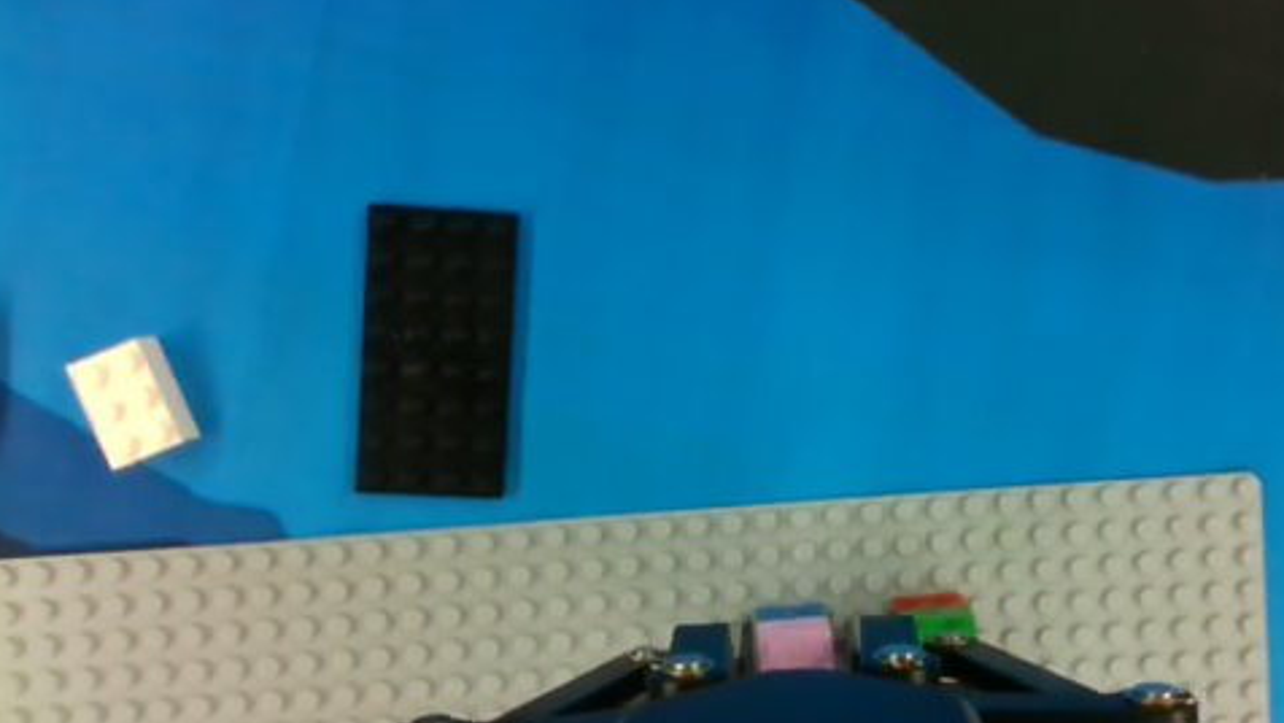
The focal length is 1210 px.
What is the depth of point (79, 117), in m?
0.271
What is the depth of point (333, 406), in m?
0.277
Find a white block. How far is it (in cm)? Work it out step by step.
Location: (128, 387)
Endpoints: (110, 350), (155, 454)
Size in the image = √((155 − 110)² + (454 − 350)²) = 113 px
True size ≈ 2.5 cm
Distance from the camera = focal length × true size / size in the image = 1210 × 2.5 / 113 = 26.8 cm
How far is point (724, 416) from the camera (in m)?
0.282
